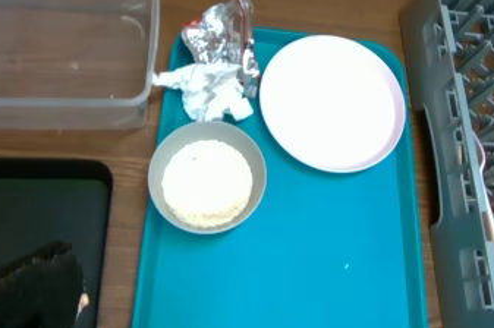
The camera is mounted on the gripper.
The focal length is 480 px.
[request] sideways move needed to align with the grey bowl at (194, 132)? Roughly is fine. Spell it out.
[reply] left by twelve centimetres
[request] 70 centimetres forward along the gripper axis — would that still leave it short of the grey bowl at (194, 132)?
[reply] no
